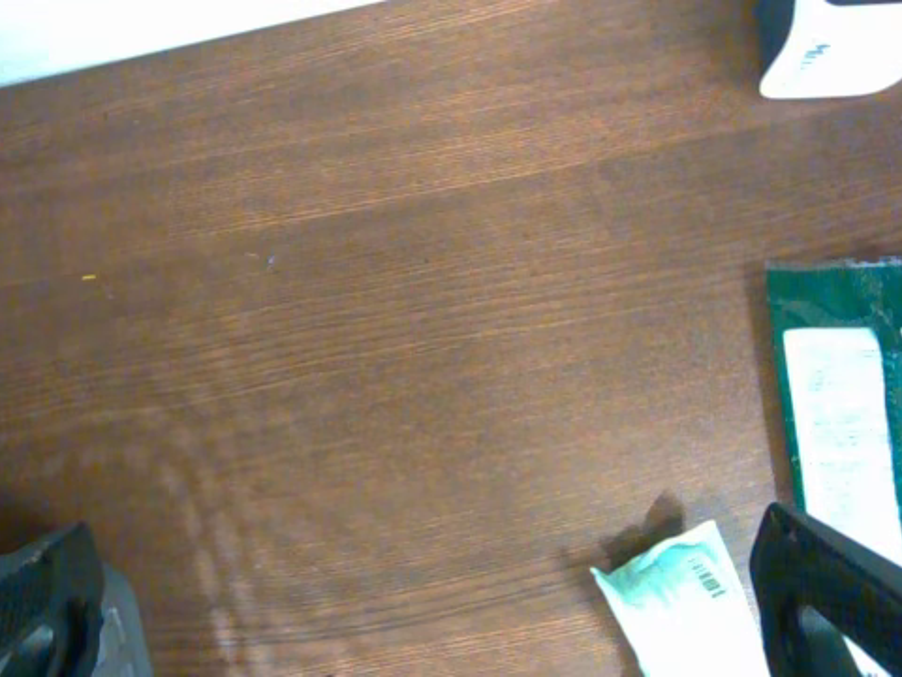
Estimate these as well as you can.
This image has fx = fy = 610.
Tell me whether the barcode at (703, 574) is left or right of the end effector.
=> right
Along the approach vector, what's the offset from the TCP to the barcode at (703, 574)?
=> around 7 inches
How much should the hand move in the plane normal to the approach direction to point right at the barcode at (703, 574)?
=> right: 7 inches and down: 8 inches
